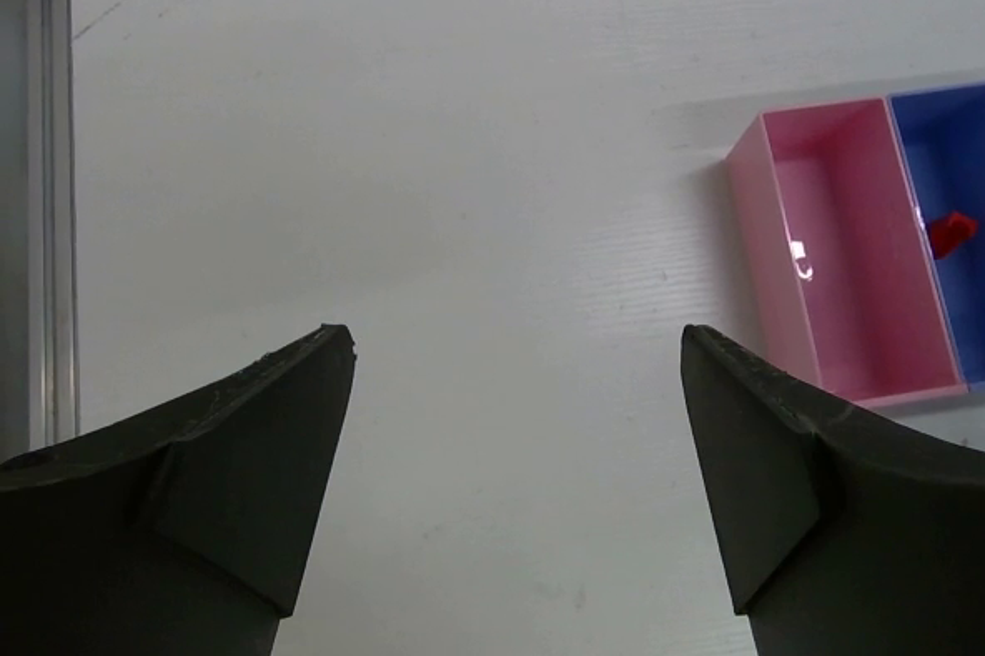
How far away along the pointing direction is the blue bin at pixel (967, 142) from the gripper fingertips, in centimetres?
23.0 cm
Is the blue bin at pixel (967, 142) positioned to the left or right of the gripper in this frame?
Right
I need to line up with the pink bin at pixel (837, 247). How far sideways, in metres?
Right 0.199 m
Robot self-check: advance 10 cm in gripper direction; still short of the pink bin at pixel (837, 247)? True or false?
True
